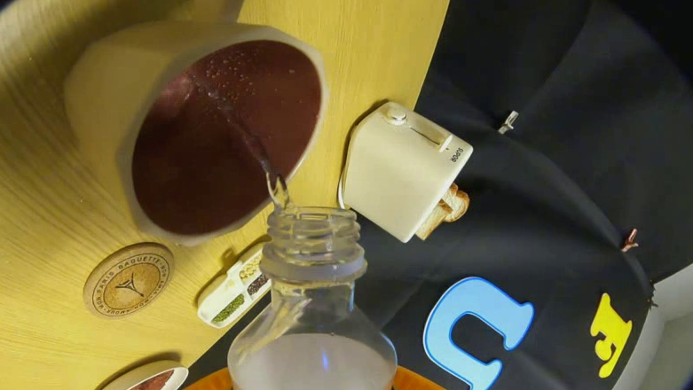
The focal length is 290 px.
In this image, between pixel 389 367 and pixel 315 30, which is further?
pixel 315 30

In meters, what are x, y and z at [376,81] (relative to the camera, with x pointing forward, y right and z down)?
(0.393, 0.047, -0.192)

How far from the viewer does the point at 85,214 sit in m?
0.123

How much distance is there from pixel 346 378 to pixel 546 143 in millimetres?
1107

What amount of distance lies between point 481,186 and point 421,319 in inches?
18.97

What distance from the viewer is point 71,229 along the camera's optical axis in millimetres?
115

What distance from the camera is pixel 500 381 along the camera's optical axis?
51.5 centimetres

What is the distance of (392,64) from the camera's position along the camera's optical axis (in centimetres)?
40.8

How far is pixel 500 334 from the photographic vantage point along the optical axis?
585mm

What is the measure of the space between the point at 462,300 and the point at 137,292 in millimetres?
672

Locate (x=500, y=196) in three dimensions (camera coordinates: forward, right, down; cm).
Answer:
(80.9, 47.1, -1.4)

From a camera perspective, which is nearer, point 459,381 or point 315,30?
point 315,30

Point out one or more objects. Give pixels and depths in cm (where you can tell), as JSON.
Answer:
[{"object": "bottle", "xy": [313, 382], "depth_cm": 7.2}, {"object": "round coaster", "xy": [129, 279], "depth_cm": 17.4}, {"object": "small white box", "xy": [233, 298], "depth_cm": 34.3}, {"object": "cup", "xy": [194, 134]}, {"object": "white toaster", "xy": [404, 168], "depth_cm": 38.1}]

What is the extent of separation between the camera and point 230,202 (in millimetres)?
102

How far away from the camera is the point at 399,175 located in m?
0.392

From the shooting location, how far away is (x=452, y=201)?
0.456m

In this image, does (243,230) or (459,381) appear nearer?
(243,230)

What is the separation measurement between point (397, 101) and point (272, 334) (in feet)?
1.731
